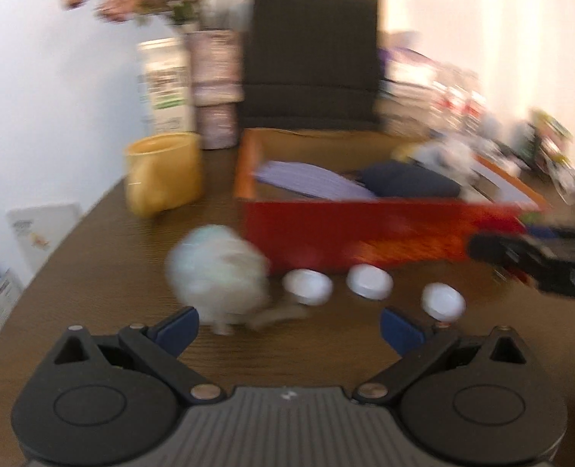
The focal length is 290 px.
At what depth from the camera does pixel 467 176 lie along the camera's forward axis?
0.295 m

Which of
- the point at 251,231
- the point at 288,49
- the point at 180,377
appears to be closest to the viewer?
the point at 180,377

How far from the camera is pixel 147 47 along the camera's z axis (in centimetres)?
37.9

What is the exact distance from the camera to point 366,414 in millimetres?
49

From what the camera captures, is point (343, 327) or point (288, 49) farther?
point (288, 49)

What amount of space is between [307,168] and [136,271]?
7.98 inches

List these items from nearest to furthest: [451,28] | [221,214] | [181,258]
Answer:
[181,258] → [221,214] → [451,28]

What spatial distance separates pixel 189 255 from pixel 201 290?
1.14 inches

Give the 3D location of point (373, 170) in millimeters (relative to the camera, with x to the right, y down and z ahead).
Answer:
(100, -73, 314)

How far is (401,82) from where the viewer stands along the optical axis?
17.93 inches

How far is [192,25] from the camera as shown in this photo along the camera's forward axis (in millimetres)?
404

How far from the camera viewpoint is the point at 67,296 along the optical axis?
0.202 meters

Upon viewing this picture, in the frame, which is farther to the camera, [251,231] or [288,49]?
[288,49]

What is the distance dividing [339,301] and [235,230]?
0.451 feet

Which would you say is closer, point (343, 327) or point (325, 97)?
point (343, 327)

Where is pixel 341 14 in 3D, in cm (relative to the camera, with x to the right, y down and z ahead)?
(9.9, -40.6, 40.6)

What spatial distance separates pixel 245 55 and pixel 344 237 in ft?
1.394

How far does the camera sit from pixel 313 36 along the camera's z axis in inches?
16.99

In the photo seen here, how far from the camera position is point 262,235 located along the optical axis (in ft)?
0.677

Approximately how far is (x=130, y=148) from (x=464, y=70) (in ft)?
2.474

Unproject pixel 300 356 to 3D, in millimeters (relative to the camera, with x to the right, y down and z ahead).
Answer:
(8, 79, 172)

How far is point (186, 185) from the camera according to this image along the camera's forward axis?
335 millimetres

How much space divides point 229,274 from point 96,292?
0.151 m
